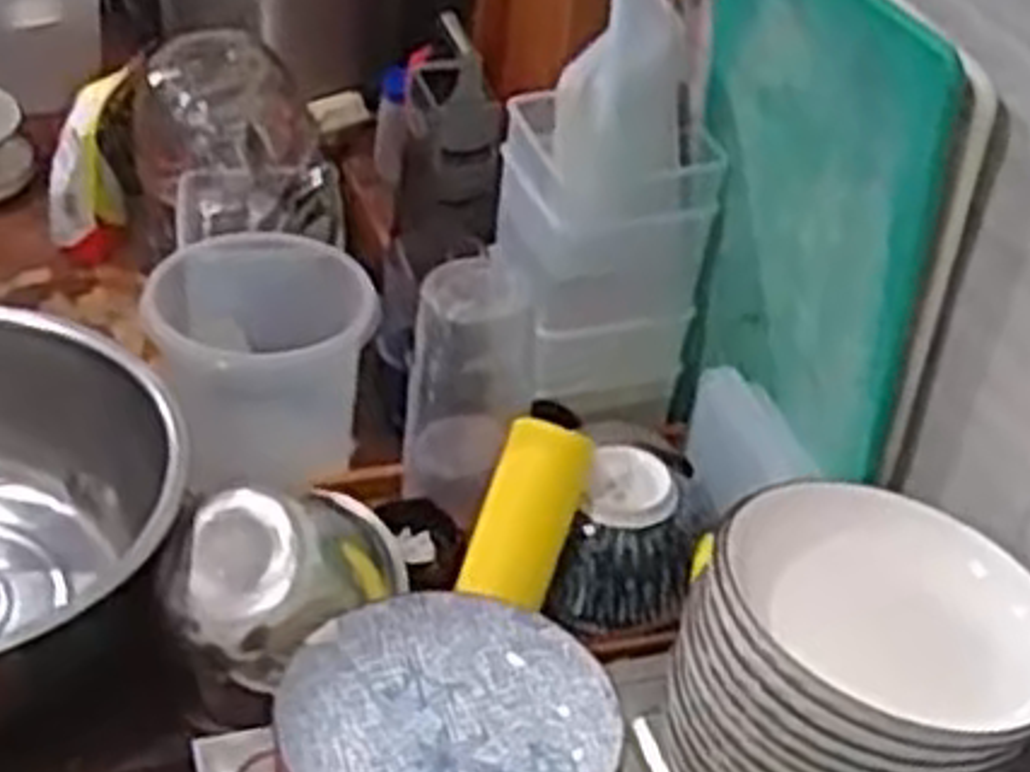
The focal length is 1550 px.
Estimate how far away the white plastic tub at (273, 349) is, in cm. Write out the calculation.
Endpoints: (260, 233), (260, 486)
Real size ≈ 20.0 cm
Apparent size = 486 - 233 = 253 px
Distance = focal length * real size / apparent size = 1550 * 20.0 / 253 = 122.5 cm
